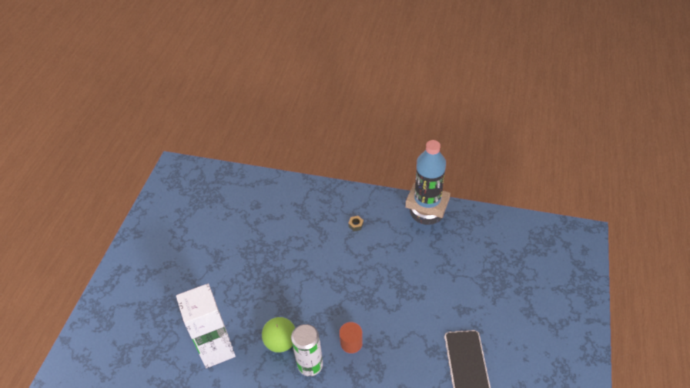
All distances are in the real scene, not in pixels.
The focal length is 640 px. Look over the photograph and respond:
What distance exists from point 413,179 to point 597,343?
4.068 ft

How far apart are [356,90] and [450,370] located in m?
1.745

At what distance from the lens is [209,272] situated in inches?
58.54

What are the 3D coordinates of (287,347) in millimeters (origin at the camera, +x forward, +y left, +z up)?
(1323, 119, -319)

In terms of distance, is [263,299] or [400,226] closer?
[263,299]

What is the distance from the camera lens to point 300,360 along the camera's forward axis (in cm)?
126.4

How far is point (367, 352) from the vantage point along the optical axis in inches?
53.04

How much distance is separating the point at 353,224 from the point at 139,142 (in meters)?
1.466

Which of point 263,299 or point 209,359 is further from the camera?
point 263,299

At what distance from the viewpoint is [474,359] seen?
132.0 centimetres

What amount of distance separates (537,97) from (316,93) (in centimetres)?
96.5

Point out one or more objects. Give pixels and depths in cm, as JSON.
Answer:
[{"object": "can", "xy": [307, 349], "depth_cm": 122.1}, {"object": "nut", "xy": [356, 226], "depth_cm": 153.6}, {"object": "cylinder", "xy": [350, 337], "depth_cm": 131.7}, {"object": "bottle", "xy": [430, 175], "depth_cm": 142.0}]

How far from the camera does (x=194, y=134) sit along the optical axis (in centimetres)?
269.7

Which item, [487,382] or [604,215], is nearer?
[487,382]

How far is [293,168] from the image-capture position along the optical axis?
8.385 ft

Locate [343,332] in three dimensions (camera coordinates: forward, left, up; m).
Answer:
(1.324, 0.004, -0.288)

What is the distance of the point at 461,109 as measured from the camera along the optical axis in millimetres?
2736

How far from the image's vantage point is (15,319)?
2.162 metres
